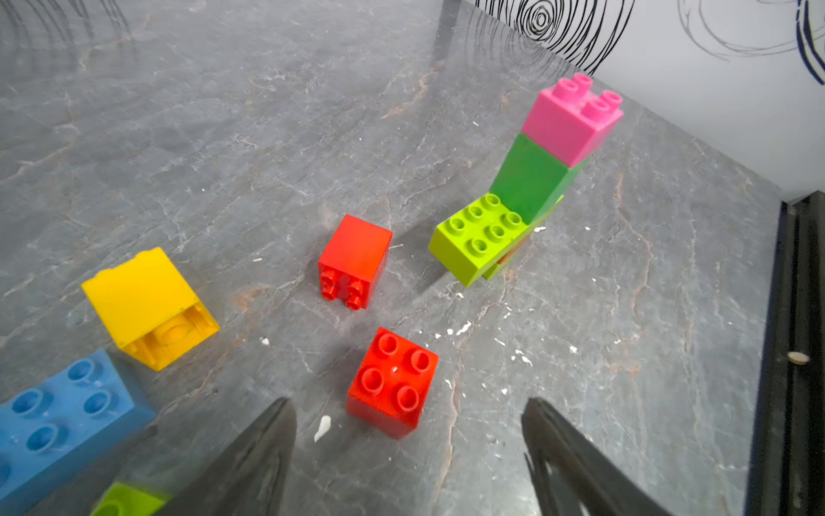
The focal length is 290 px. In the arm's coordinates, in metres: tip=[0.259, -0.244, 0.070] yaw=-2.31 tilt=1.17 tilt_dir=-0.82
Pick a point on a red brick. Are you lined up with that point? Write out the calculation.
Red brick: pixel (392, 381)
Where the gripper would land if it went straight down: (384, 455)
Gap right in the image ≈ -0.004 m
Gap up in the image ≈ 0.021 m
Image right, in the arm's axes = (cos(yaw), sin(yaw)) = (cos(-2.31), sin(-2.31)) = (-0.674, -0.739)
Image up, in the arm's axes = (-sin(yaw), cos(yaw)) = (0.739, -0.674)
Move = gap right · image right + gap up · image up = -0.004 · (-0.674, -0.739) + 0.021 · (0.739, -0.674) = (0.018, -0.011) m
Target = tip + move = (0.259, -0.244) + (0.018, -0.011) = (0.277, -0.255) m
Distance to move = √(0.018² + (-0.011)²) = 0.021 m
Lined up (within 0.02 m)? 0.021 ≥ 0.02, so no
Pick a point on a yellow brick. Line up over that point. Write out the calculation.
Yellow brick: pixel (149, 308)
Where the gripper would land if it went straight down: (384, 455)
Gap right in the image ≈ -0.113 m
Gap up in the image ≈ 0.044 m
Image right, in the arm's axes = (cos(yaw), sin(yaw)) = (cos(-2.31), sin(-2.31)) = (-0.674, -0.739)
Image up, in the arm's axes = (-sin(yaw), cos(yaw)) = (0.739, -0.674)
Move = gap right · image right + gap up · image up = -0.113 · (-0.674, -0.739) + 0.044 · (0.739, -0.674) = (0.109, 0.054) m
Target = tip + move = (0.259, -0.244) + (0.109, 0.054) = (0.368, -0.190) m
Distance to move = √(0.109² + 0.054²) = 0.122 m
Lined up to begin with (within 0.02 m)? 0.122 ≥ 0.02, so no
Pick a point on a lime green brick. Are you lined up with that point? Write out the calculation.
Lime green brick: pixel (480, 237)
Where the gripper would land if it went straight down: (384, 455)
Gap right in the image ≈ 0.038 m
Gap up in the image ≈ 0.087 m
Image right, in the arm's axes = (cos(yaw), sin(yaw)) = (cos(-2.31), sin(-2.31)) = (-0.674, -0.739)
Image up, in the arm's axes = (-sin(yaw), cos(yaw)) = (0.739, -0.674)
Move = gap right · image right + gap up · image up = 0.038 · (-0.674, -0.739) + 0.087 · (0.739, -0.674) = (0.039, -0.087) m
Target = tip + move = (0.259, -0.244) + (0.039, -0.087) = (0.298, -0.331) m
Distance to move = √(0.039² + (-0.087)²) = 0.095 m
Lined up (within 0.02 m)? 0.095 ≥ 0.02, so no
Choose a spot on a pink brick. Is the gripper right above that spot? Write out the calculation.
Pink brick: pixel (574, 119)
Where the gripper would land if it went straight down: (384, 455)
Gap right in the image ≈ 0.062 m
Gap up in the image ≈ 0.105 m
Image right, in the arm's axes = (cos(yaw), sin(yaw)) = (cos(-2.31), sin(-2.31)) = (-0.674, -0.739)
Image up, in the arm's axes = (-sin(yaw), cos(yaw)) = (0.739, -0.674)
Move = gap right · image right + gap up · image up = 0.062 · (-0.674, -0.739) + 0.105 · (0.739, -0.674) = (0.036, -0.117) m
Target = tip + move = (0.259, -0.244) + (0.036, -0.117) = (0.295, -0.361) m
Distance to move = √(0.036² + (-0.117)²) = 0.122 m
Lined up (within 0.02 m)? 0.122 ≥ 0.02, so no
